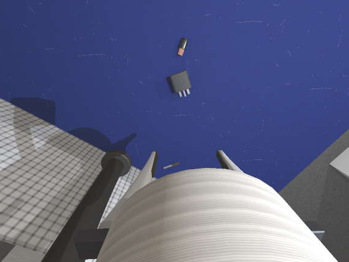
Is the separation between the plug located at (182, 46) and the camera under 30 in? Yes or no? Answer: yes
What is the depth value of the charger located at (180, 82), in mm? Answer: 418 mm
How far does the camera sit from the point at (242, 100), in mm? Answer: 467 mm
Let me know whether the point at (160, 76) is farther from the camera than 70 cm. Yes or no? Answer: no
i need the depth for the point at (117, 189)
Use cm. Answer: 61 cm
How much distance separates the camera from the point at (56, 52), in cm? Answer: 43 cm
